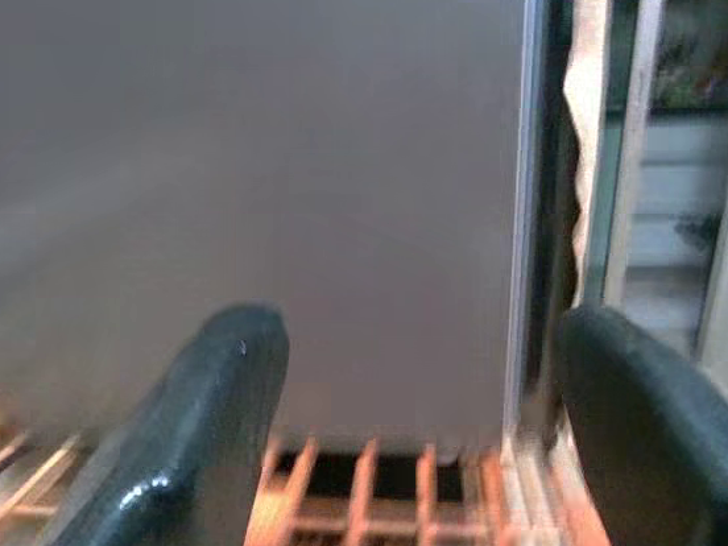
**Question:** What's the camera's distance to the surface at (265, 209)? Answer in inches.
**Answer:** Around 12.9 inches

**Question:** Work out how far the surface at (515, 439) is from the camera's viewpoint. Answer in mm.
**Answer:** Around 368 millimeters

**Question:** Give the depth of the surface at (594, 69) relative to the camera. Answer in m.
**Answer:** Around 0.276 meters

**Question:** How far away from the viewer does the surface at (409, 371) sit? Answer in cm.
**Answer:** Around 35.9 centimeters

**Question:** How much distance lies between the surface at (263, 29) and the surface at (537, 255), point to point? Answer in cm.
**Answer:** Around 19.9 centimeters

